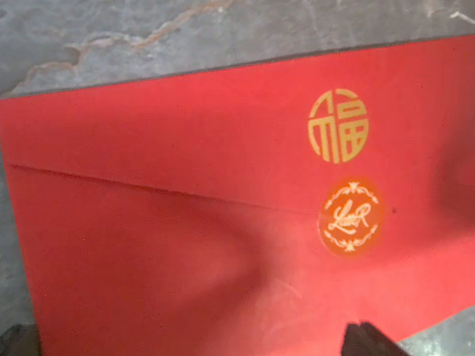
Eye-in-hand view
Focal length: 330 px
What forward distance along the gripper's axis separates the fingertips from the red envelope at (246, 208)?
0.029 m.
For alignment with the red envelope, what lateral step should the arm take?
Right by 0.019 m.
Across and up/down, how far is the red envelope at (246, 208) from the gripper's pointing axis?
Right by 0.019 m, up by 0.021 m.
